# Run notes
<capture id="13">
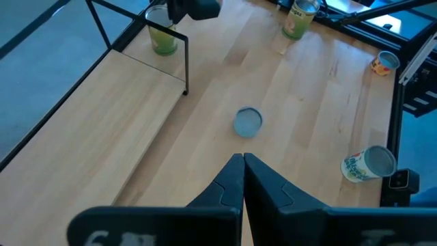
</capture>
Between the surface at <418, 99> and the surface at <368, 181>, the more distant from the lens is the surface at <418, 99>.
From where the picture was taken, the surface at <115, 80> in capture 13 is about 48.5 cm away.
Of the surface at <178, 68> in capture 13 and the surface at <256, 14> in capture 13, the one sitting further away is the surface at <256, 14> in capture 13.
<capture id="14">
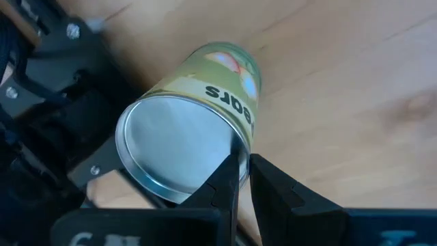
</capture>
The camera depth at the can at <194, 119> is 10.7 cm.
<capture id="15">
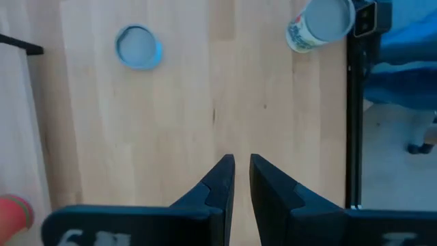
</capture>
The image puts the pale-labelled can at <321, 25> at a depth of 29.8 cm.
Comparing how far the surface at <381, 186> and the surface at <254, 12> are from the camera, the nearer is the surface at <254, 12>.
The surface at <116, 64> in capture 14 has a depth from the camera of 18.6 cm.
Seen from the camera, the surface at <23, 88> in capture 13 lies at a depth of 139.1 cm.
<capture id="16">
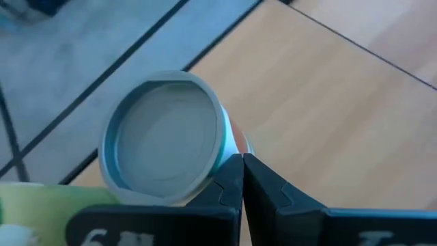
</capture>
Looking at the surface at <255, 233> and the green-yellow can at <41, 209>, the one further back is the green-yellow can at <41, 209>.
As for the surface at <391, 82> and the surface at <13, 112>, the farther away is the surface at <13, 112>.
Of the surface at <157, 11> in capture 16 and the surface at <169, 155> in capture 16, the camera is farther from the surface at <157, 11> in capture 16.
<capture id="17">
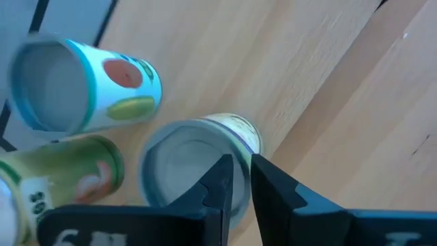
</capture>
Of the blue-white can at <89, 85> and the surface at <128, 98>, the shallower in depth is the blue-white can at <89, 85>.
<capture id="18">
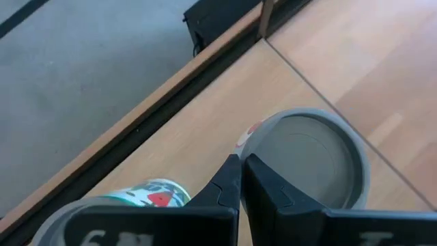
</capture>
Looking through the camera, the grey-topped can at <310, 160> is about 11.0 cm away.
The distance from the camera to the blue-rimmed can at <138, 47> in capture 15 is 34.1 cm.
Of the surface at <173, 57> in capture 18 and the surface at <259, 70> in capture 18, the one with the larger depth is the surface at <173, 57> in capture 18.
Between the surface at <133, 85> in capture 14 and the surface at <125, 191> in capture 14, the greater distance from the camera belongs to the surface at <125, 191> in capture 14.
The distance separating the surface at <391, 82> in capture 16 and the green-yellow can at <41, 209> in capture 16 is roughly 24.4 cm.
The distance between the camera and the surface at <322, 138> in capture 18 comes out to 11.1 cm.
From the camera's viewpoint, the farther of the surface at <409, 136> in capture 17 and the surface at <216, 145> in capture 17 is the surface at <409, 136> in capture 17.
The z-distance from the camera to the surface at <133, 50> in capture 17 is 20.7 cm.
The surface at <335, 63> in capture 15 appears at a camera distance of 38.2 cm.
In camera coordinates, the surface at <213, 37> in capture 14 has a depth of 17.6 cm.
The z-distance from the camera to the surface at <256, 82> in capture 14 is 16.0 cm.
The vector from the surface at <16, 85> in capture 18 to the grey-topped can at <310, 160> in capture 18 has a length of 156.0 cm.
